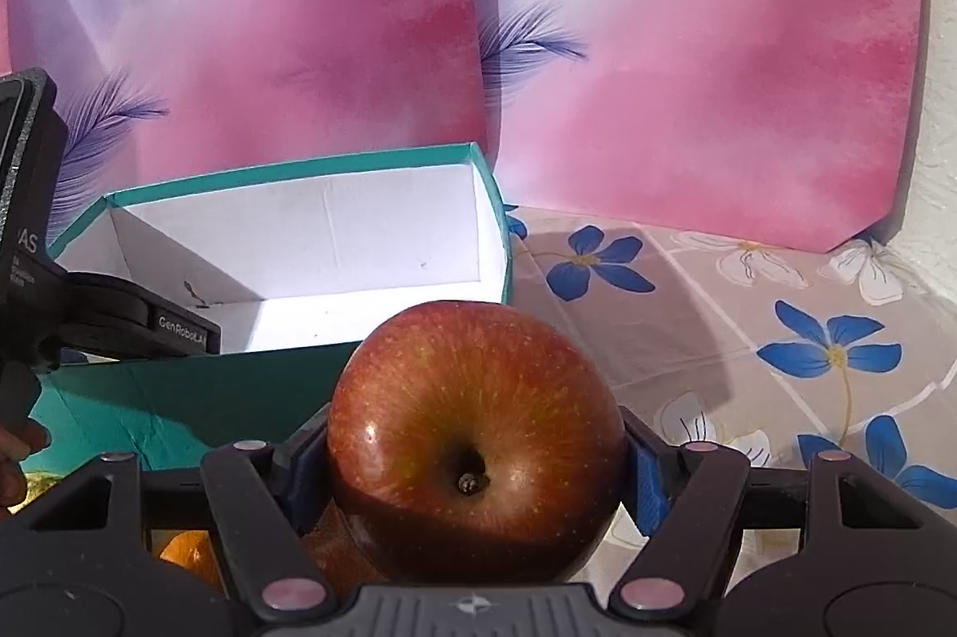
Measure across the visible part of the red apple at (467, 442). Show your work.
Real span ~ 5.4 cm
Opposite edges: (327, 438), (626, 447)
Apparent span = sqrt((626 - 327)**2 + (447 - 438)**2) = 299 px
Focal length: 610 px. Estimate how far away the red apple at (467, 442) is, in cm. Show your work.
Depth = focal length * real span / apparent span = 610 * 5.4 / 299 = 11.0 cm
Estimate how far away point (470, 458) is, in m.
0.102
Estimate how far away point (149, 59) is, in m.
0.415
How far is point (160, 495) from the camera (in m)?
0.081
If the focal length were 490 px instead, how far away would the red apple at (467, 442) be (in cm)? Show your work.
Depth = focal length * real span / apparent span = 490 * 5.4 / 299 = 8.8 cm
